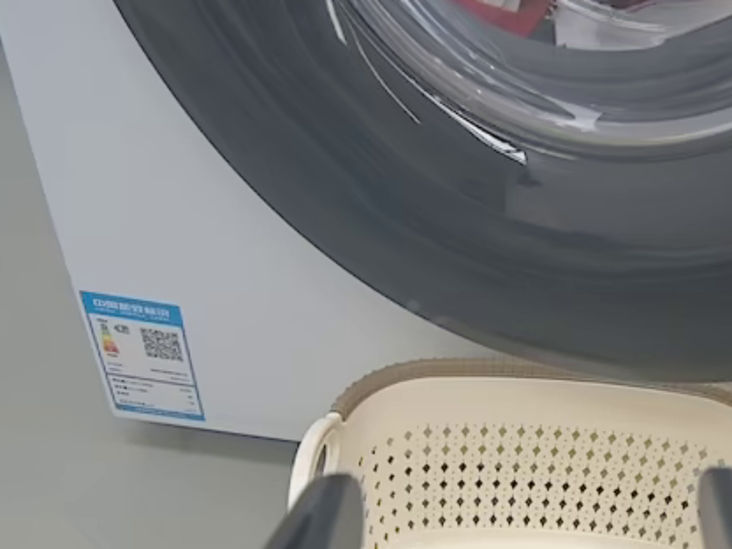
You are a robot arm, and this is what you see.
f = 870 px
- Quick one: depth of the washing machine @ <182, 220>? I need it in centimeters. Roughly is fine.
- about 41 centimeters
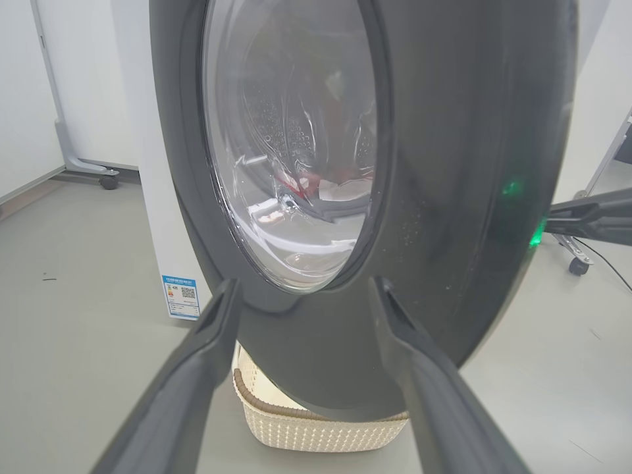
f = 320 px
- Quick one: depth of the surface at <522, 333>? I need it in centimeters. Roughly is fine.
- about 63 centimeters
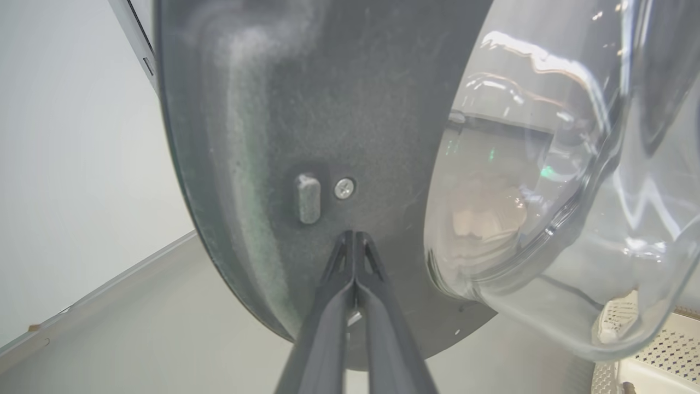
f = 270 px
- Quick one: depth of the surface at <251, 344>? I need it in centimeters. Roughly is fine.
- about 45 centimeters
